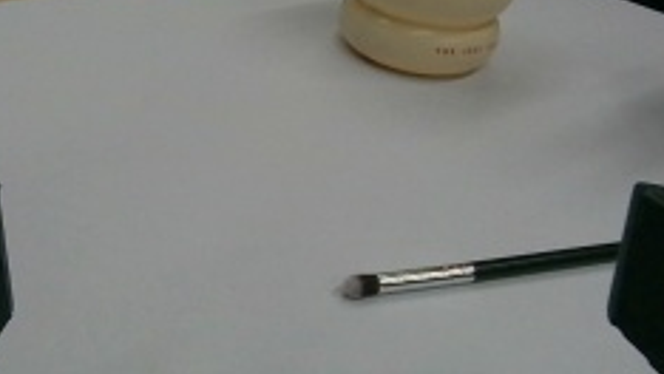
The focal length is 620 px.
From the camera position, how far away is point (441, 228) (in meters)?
0.27

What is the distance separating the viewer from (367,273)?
0.797 feet

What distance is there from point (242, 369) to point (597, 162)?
23.2 centimetres

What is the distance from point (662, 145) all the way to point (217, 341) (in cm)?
28.8

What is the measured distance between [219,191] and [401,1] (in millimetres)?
167

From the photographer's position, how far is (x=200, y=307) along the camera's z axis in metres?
0.21

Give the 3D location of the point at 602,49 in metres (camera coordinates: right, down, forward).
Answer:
(0.196, -0.101, 0.479)

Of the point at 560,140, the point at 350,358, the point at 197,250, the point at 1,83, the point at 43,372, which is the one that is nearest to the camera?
the point at 43,372

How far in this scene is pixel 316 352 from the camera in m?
0.21

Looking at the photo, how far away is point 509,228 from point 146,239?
0.16 meters

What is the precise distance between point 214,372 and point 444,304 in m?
0.09

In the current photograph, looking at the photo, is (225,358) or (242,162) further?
(242,162)

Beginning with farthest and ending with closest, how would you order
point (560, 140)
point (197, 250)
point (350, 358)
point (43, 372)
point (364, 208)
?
point (560, 140), point (364, 208), point (197, 250), point (350, 358), point (43, 372)

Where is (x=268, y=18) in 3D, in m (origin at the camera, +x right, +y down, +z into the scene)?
(-0.046, -0.120, 0.433)

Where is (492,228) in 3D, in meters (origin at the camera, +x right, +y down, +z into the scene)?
(0.068, 0.018, 0.281)

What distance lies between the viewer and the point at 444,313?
0.767 ft

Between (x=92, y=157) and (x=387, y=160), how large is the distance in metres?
0.14

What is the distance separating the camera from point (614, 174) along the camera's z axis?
33.7 cm

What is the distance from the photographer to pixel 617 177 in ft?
1.10

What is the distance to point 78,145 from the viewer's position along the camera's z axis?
0.899 feet

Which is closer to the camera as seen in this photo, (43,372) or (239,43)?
(43,372)

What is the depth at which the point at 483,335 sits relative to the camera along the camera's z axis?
0.23 m
